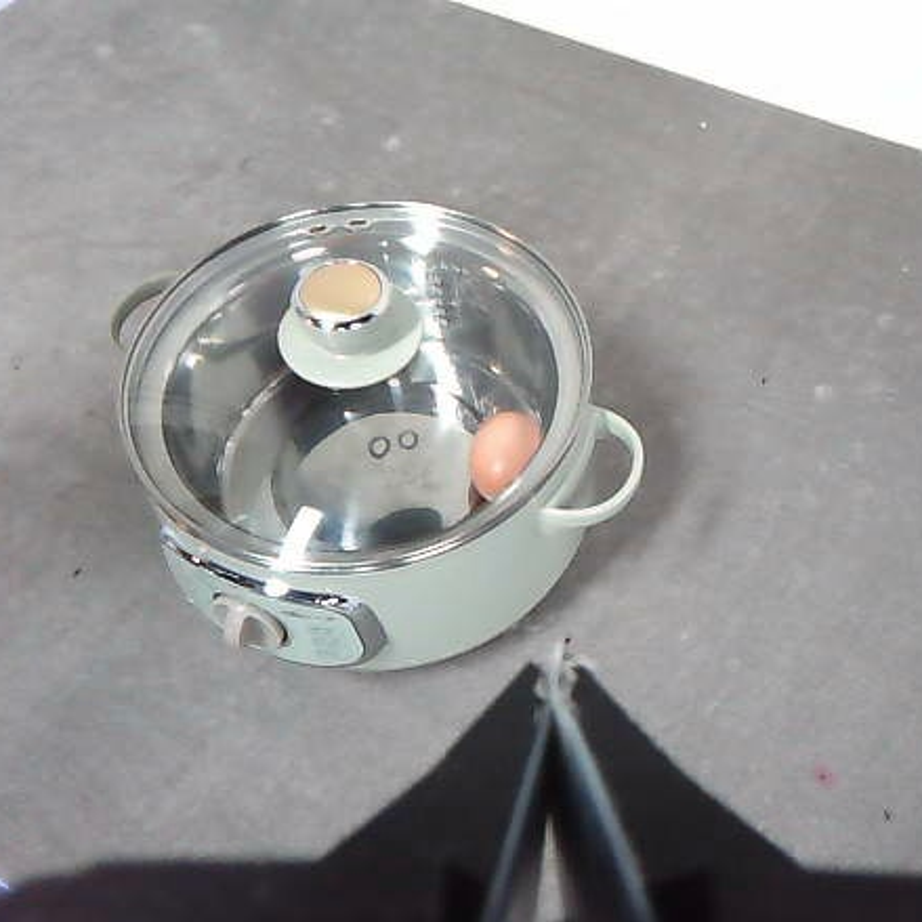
**Question:** Can I get the width of the lid at (320, 379)? No need to be exact. Write numbers in words.
**Answer:** Two hundred thirty-five millimetres.

**Question:** Which of the lid at (320, 379) and the small brown egg at (507, 442) is the camera farther from?
**Answer:** The small brown egg.

**Question:** Roughly how far is the lid at (320, 379) from the small brown egg at (507, 442) in the actual scene? No need to be exact. Write numbers in words.
**Answer:** One hundred eighteen millimetres.

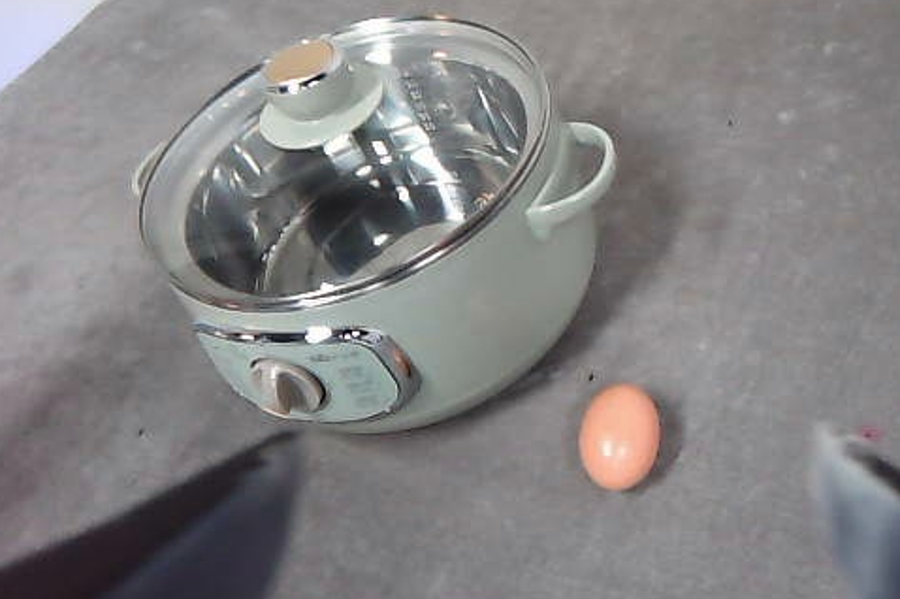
**Question:** Can I get the width of the egg at (622, 422)? No need to be exact. Write numbers in words.
**Answer:** Forty-one millimetres.

**Question:** Which of the pot at (366, 225) and the egg at (622, 422) is the camera farther from?
**Answer:** The pot.

**Question:** Roughly how far is the egg at (622, 422) from the pot at (366, 225) in the actual scene? No need to be exact. Write numbers in words.
**Answer:** Two hundred forty-five millimetres.

